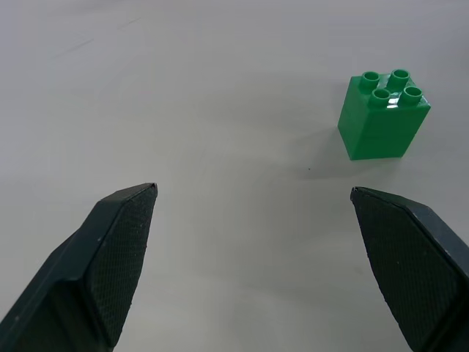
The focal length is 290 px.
What gripper opening do I need for the green cube at (385,110) (inches)? Roughly is fine. Answer: roughly 2 in
